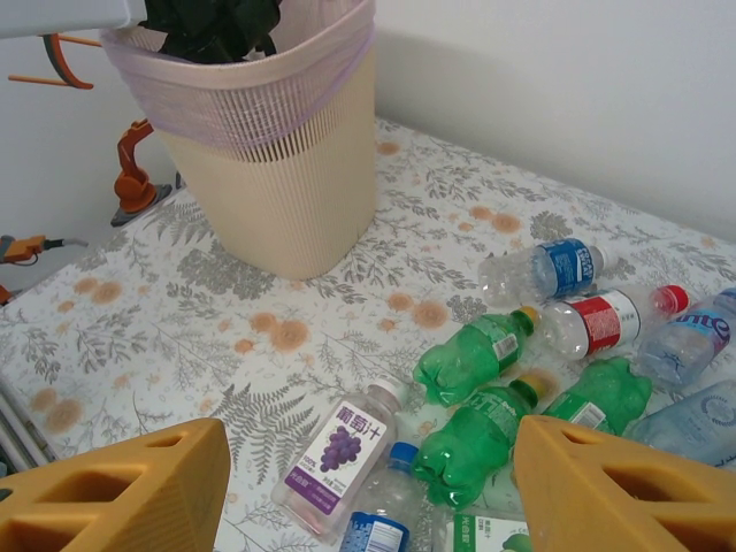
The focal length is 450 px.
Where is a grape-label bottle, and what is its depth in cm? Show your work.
Position in the image: (317, 488)
Endpoints: (315, 434), (370, 467)
Apparent span = √((370 - 315)² + (467 - 434)²) = 64 px
True span ≈ 6.0 cm
Depth = focal length × true span / apparent span = 450 × 6.0 / 64 = 42.2 cm
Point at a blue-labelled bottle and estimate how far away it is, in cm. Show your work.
Position in the image: (558, 269)
Endpoints: (482, 289), (615, 254)
Apparent span = √((615 - 482)² + (289 - 254)²) = 138 px
True span ≈ 17.0 cm
Depth = focal length × true span / apparent span = 450 × 17.0 / 138 = 55.4 cm
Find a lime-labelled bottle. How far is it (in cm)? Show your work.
Position in the image: (487, 345)
Endpoints: (462, 328), (496, 377)
Apparent span = √((496 - 462)² + (377 - 328)²) = 60 px
True span ≈ 5.9 cm
Depth = focal length × true span / apparent span = 450 × 5.9 / 60 = 44.2 cm
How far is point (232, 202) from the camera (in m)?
0.517
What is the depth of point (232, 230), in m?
0.577
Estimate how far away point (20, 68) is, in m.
0.592
